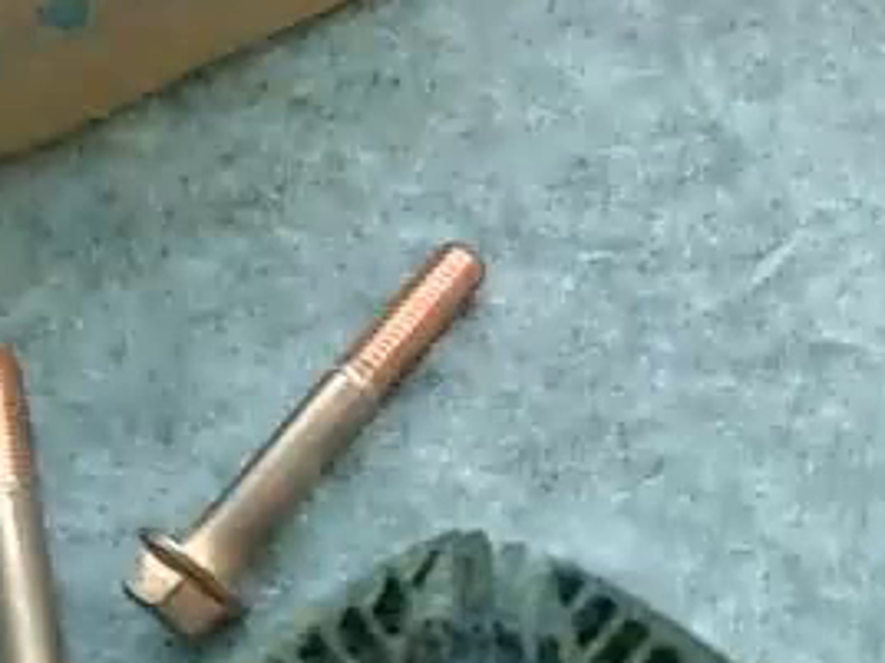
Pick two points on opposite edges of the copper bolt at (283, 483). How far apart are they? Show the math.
Real size: about 6.5 cm
Endpoints: (152, 609), (451, 324)
Size in the image = sqrt((451 - 152)^2 + (609 - 324)^2) = 413 px
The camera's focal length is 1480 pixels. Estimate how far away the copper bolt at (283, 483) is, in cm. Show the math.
Distance = focal length * real size / size in the image = 1480 * 6.5 / 413 = 23.3 cm
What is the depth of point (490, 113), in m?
0.269
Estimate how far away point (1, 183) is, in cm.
27.5
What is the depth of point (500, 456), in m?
0.238
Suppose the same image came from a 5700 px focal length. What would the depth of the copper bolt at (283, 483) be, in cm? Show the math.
Distance = focal length * real size / size in the image = 5700 * 6.5 / 413 = 89.7 cm
